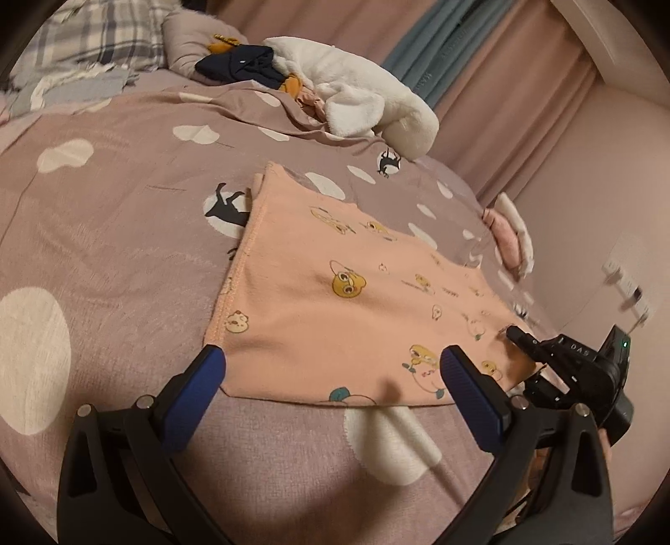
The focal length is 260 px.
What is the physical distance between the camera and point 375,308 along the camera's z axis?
6.18 inches

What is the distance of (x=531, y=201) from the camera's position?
127.8 cm

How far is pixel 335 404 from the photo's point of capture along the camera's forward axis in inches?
4.29

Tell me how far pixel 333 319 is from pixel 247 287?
4.8cm

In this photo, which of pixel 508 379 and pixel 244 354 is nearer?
pixel 244 354

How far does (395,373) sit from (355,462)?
0.179ft

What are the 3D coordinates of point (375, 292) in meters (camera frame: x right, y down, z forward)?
(0.025, 0.012, 0.159)

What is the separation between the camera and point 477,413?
0.232ft

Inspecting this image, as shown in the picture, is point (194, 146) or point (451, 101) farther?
point (451, 101)

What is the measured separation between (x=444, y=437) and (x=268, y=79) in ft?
2.412

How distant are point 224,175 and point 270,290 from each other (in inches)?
6.03

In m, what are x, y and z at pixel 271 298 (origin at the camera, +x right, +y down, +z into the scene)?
(-0.031, 0.012, 0.120)

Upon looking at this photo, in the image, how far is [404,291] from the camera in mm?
185

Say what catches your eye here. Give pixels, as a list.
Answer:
- bed [105, 235]

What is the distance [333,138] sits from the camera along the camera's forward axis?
0.511 metres

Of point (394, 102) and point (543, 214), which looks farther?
point (543, 214)

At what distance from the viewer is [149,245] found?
0.382 ft

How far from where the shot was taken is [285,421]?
96 mm
